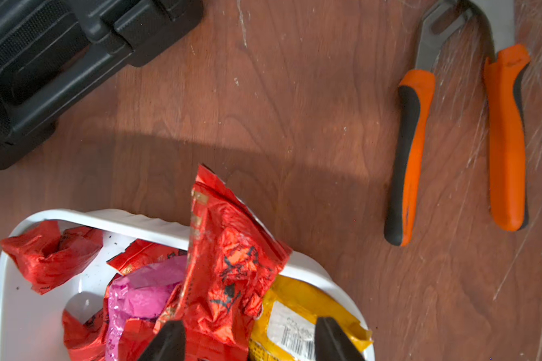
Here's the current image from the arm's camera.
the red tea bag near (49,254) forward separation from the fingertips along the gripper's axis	7.9 centimeters
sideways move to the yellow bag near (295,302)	2.2 centimeters right
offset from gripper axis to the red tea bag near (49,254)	13.6 centimeters left; 3.5 centimeters down
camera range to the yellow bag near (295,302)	14.2 centimeters
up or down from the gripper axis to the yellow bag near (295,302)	down
